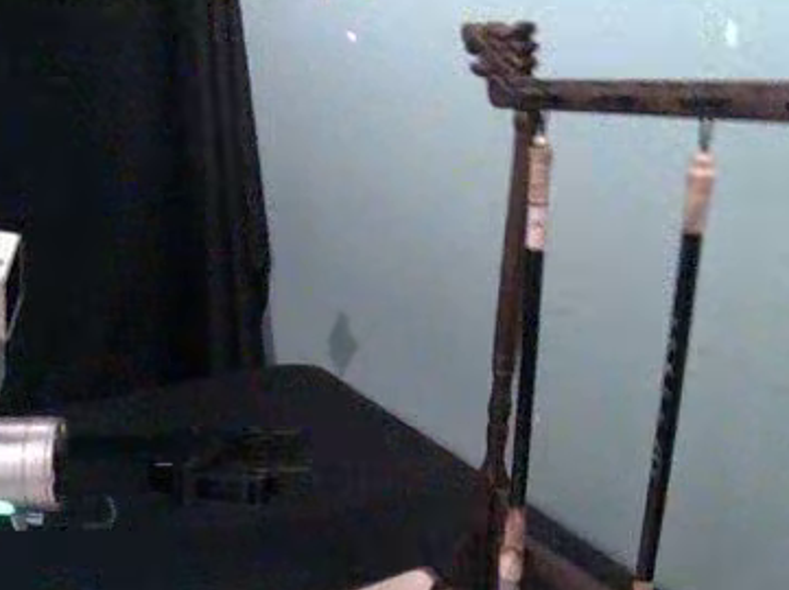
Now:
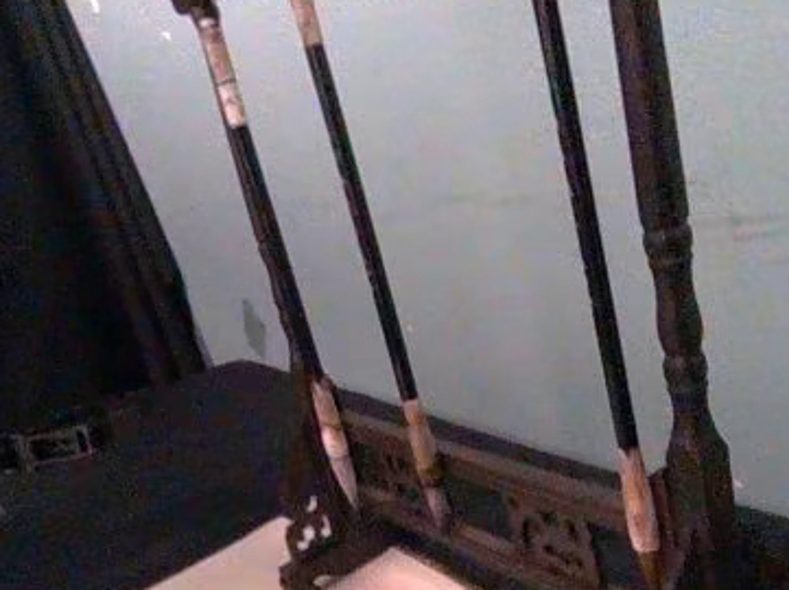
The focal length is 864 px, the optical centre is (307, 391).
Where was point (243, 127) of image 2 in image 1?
[539, 252]
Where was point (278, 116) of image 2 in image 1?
[460, 168]
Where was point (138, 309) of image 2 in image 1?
[220, 286]
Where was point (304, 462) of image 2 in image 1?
[465, 569]
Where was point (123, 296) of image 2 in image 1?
[209, 269]
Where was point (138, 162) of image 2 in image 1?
[262, 142]
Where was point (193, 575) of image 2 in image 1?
out of view
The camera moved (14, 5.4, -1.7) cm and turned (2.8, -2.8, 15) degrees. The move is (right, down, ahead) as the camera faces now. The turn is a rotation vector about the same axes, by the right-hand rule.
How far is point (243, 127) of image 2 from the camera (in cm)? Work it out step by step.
Same point in image 1: (539, 252)
Lens distortion: small
With the camera's turn undone = (539, 252) rotated by (-2.8, 2.8, -15) degrees = (543, 232)
Shift in x = 543 - 243 = 300 px
Pixels from centre = 543 - 307 = 236 px
Depth = (focal length × move right - pixels from centre × move ahead) / shift = (864 × 14 - 236 × (-1.7)) / 300 = (12096 - (-401.2)) / 300 = 12497.2 / 300 = 41.7 cm
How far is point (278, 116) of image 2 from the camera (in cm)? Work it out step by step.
Same point in image 1: (460, 168)
Lens distortion: small
With the camera's turn undone = (460, 168) rotated by (-2.8, 2.8, -15) degrees = (444, 173)
Shift in x = 444 - 278 = 166 px
Pixels from centre = 444 - 307 = 137 px
Depth = (focal length × move right - pixels from centre × move ahead) / shift = (864 × 14 - 137 × (-1.7)) / 166 = (12096 - (-232.9)) / 166 = 12328.9 / 166 = 74.3 cm
